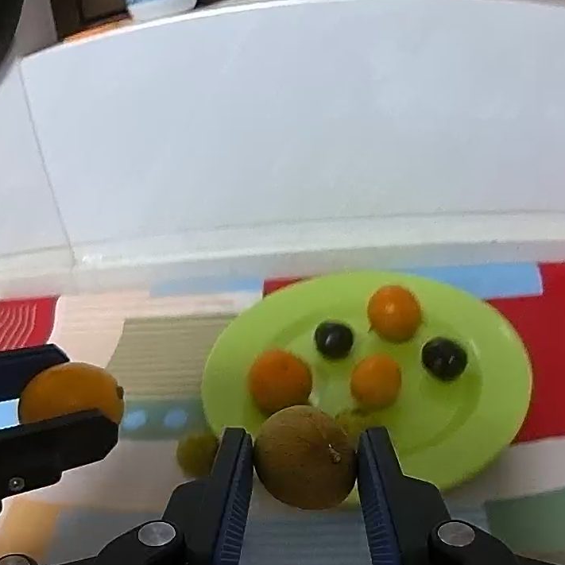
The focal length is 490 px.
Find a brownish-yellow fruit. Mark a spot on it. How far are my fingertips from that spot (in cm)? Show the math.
Where the fingertips would meet: pixel (308, 444), depth ≈ 12.9 cm
Brownish-yellow fruit: pixel (303, 457), depth ≈ 11.0 cm
Ahead = object depth - fingertip depth = 11.0 - 12.9 = -1.9 cm
Right of the fingertips ≈ -0.1 cm
Down from the fingertips ≈ -0.2 cm
Total distance = √(ahead² + right² + down²) = √((-1.9)² + (-0.1)² + (-0.2)²) = 1.9 cm
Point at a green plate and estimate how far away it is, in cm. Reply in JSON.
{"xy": [445, 428], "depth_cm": 28.5}
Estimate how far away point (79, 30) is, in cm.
36.5
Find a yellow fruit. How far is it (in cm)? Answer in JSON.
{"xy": [65, 388], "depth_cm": 14.0}
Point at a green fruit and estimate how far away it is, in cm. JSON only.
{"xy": [198, 450], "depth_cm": 27.1}
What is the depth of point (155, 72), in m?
0.338
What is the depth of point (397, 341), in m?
0.352
